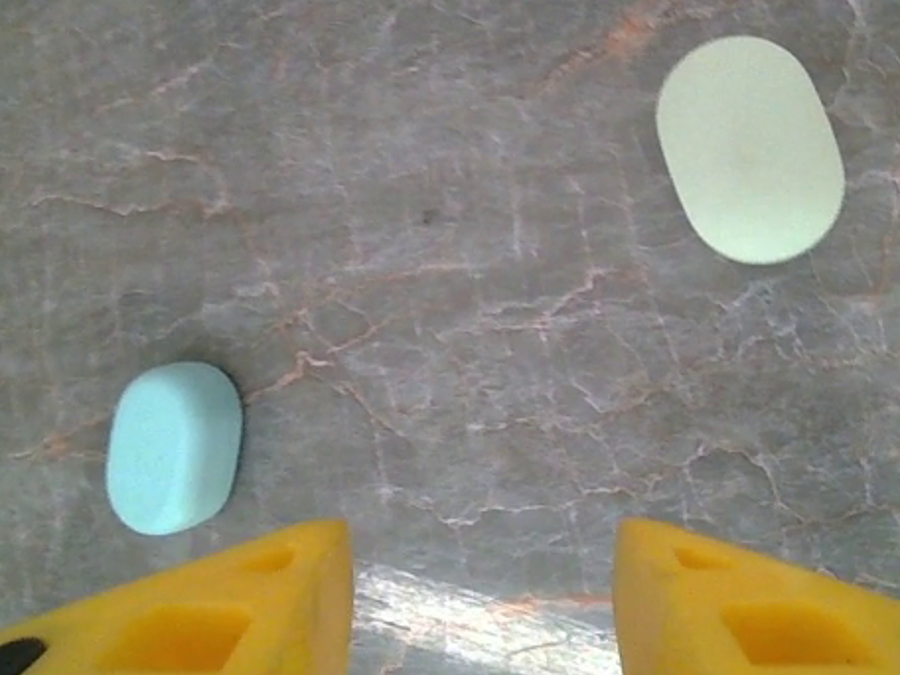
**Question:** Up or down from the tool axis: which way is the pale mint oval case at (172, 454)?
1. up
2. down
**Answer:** 2

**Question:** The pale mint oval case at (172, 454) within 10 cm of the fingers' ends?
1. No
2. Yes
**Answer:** 1

